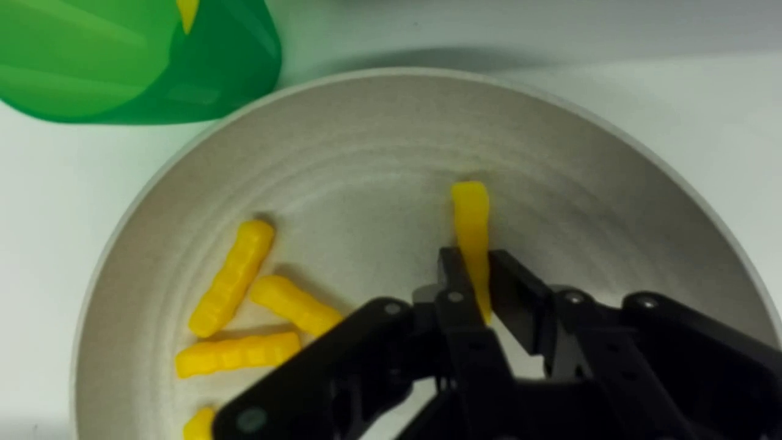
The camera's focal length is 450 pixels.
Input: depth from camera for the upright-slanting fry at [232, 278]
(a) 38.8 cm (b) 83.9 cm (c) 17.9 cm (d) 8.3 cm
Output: (c) 17.9 cm
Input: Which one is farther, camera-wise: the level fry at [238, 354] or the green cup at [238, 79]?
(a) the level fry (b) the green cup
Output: (a) the level fry
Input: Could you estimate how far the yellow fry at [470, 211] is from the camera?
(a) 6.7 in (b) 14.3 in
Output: (a) 6.7 in
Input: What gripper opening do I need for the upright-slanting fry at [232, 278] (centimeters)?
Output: 1.3 cm.
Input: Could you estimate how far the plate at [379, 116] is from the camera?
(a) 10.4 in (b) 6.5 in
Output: (b) 6.5 in
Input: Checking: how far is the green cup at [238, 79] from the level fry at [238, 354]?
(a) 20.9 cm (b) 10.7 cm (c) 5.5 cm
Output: (b) 10.7 cm
